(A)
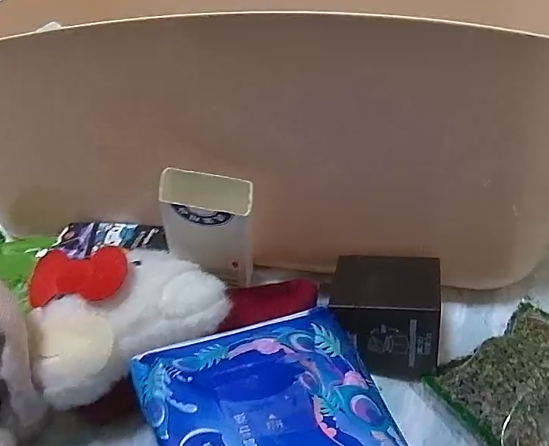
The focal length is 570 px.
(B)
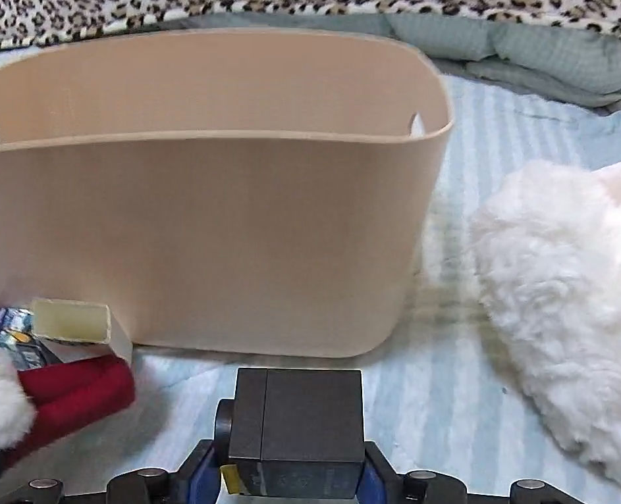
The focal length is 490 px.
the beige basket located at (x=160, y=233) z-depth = 0.178 metres
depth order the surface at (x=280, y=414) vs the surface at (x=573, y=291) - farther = the surface at (x=573, y=291)
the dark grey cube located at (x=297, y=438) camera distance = 0.117 metres
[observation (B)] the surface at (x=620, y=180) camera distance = 0.236 metres
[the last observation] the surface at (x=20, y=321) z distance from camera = 0.205 metres
